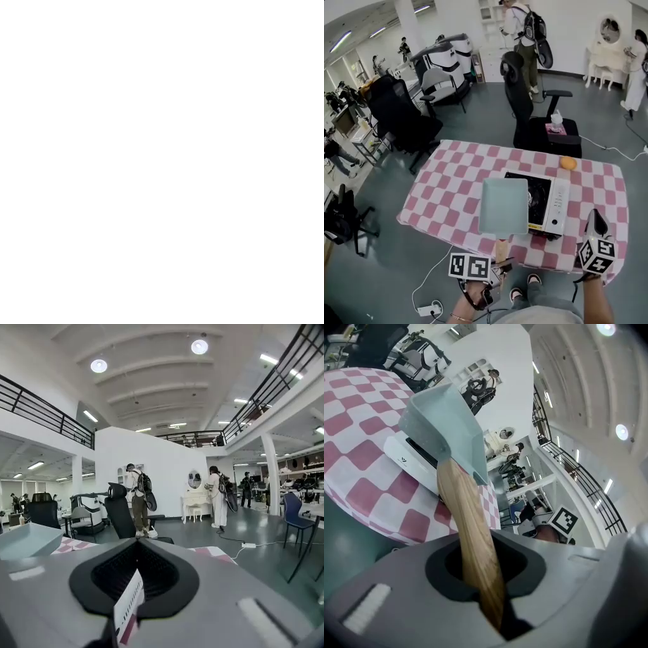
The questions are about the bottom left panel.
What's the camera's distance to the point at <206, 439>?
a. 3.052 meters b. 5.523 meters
b
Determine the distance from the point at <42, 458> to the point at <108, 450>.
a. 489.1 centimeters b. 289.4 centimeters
b
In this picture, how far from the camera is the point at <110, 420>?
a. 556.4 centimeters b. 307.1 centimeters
a
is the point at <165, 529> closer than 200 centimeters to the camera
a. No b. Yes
a
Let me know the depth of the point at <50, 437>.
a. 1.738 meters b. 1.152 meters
a
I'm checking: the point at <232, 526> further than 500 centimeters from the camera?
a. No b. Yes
a
